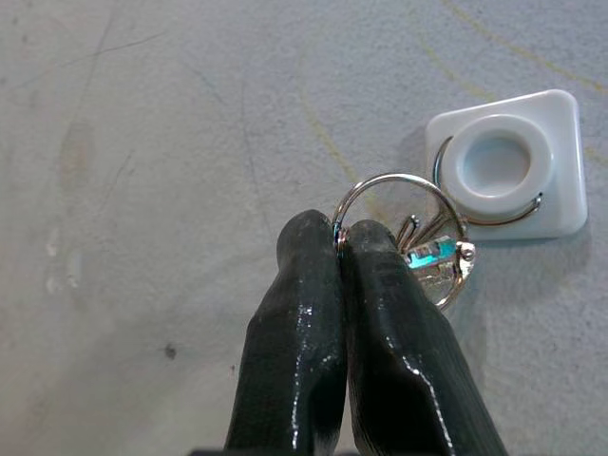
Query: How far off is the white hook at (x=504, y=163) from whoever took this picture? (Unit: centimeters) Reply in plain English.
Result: Depth: 11.3 cm.
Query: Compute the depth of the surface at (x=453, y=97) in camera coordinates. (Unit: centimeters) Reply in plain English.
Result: 13.0 cm from the camera.
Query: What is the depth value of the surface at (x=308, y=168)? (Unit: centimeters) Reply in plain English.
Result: 16.2 cm, roughly.
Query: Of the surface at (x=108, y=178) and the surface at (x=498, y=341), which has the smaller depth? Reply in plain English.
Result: The surface at (x=498, y=341) is closest.
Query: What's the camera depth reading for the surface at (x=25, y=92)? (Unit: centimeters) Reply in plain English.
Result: Maybe 37.7 cm.
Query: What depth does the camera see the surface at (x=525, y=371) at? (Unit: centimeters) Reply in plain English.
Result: About 11.1 cm.
